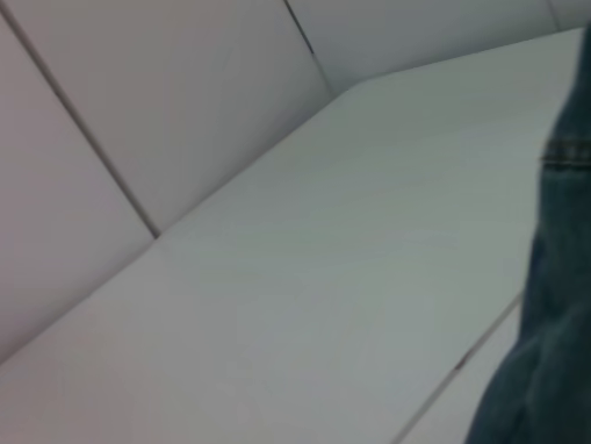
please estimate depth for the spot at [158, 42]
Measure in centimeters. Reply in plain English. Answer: Roughly 88.4 cm from the viewpoint.
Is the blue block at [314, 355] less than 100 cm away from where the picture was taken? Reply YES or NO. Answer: This photo doesn't show any blue block.
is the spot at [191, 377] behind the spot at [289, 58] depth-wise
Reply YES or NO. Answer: NO
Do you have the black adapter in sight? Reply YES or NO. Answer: NO
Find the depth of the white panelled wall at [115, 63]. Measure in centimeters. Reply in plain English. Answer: 84.9 cm.
